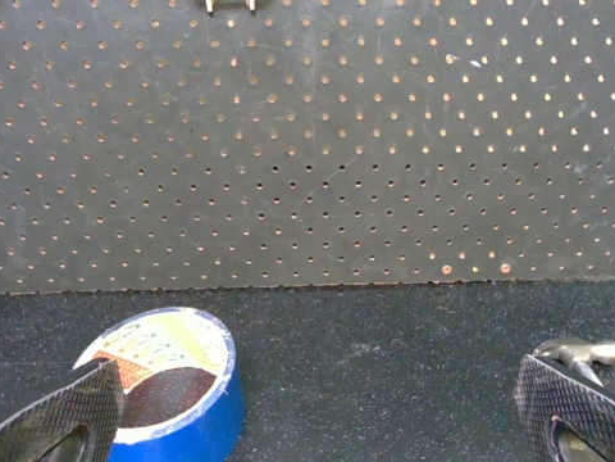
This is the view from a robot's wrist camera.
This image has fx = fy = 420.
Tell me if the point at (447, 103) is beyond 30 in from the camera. no
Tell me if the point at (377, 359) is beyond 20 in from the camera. no
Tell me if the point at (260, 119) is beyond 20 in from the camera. no
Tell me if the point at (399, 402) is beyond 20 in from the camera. no
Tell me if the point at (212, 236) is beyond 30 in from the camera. no
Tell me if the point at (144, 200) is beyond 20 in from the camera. no
